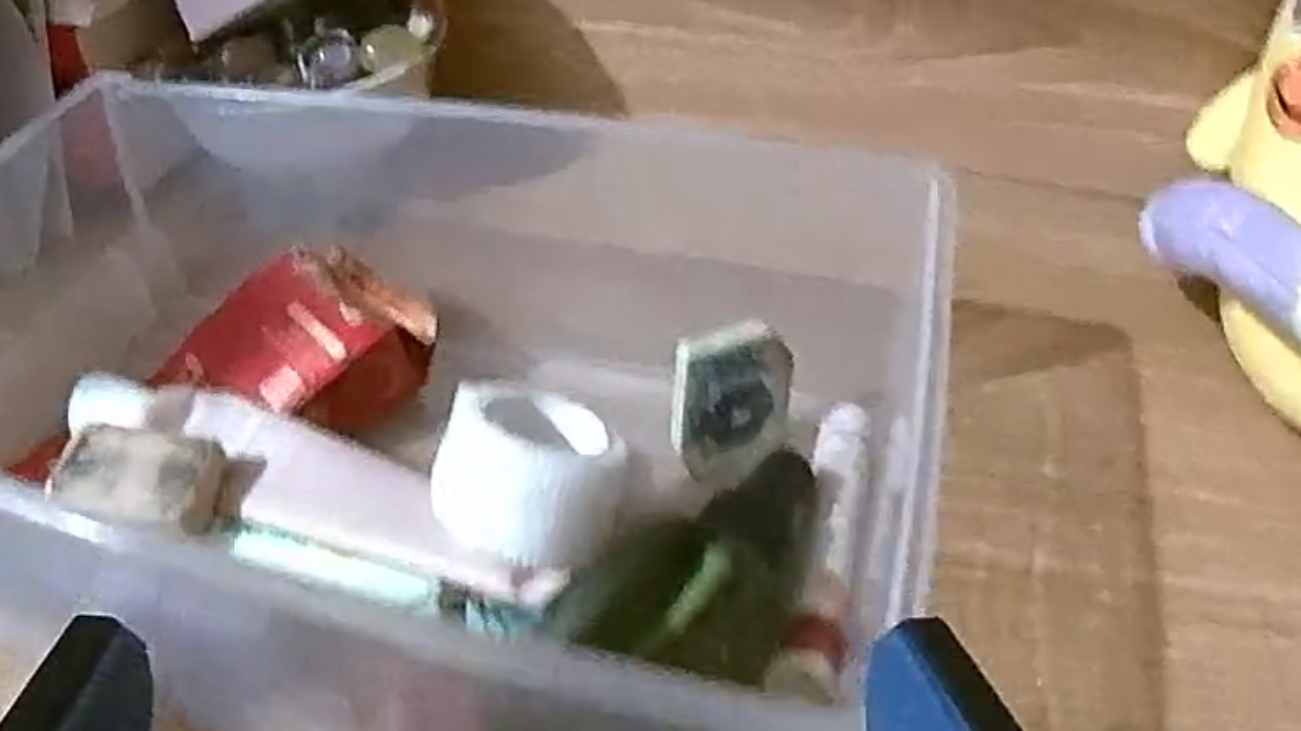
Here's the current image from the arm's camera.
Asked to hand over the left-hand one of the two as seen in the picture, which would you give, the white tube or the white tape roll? the white tube
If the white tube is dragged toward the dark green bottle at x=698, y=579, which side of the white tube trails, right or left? left
